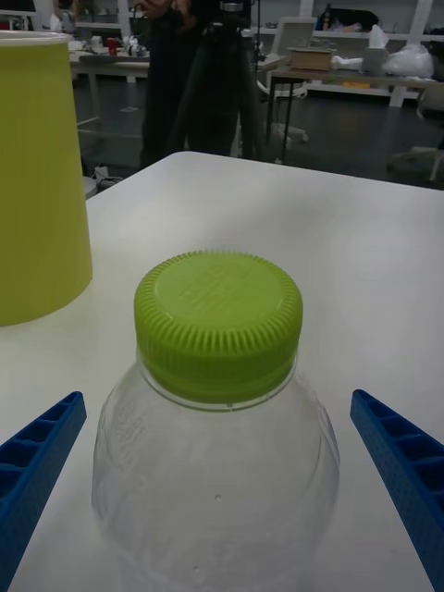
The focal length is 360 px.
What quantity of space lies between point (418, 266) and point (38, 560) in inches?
18.92

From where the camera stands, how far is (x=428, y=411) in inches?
11.39

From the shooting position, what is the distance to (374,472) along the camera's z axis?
0.25m

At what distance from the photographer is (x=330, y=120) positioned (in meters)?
4.59

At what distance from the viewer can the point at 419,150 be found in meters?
3.14

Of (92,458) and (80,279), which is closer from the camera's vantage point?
(92,458)

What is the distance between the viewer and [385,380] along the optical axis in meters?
0.31

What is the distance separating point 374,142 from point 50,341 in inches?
166.36

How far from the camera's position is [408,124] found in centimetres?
447.7

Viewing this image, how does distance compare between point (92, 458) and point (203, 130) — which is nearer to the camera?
point (92, 458)

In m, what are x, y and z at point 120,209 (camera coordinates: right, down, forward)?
(-0.159, -0.141, 0.577)

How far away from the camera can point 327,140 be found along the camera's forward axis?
384.7 cm

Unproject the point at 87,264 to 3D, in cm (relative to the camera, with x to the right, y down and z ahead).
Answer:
(-14.6, -3.7, 39.8)

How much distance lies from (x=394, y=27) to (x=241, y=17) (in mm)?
5063

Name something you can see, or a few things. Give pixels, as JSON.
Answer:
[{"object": "lime-green cap", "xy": [217, 326]}]

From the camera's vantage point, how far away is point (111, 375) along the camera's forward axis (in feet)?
1.02

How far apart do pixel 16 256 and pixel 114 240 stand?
0.19 m

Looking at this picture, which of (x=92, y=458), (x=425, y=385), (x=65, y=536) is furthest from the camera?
(x=425, y=385)
